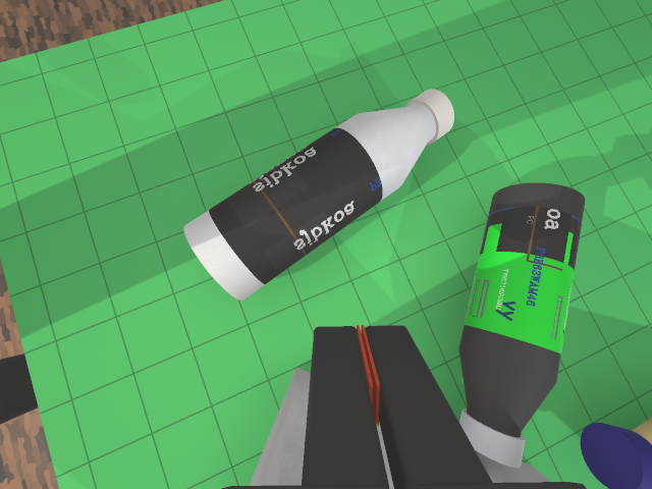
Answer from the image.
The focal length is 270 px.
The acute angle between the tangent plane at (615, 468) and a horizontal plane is 90 deg.
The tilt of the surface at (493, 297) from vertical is 28 deg.
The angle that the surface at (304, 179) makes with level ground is 6 deg.
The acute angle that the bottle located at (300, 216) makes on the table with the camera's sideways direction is 37 deg.
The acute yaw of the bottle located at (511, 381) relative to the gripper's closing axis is 71 deg.
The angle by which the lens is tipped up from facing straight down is 10 deg.
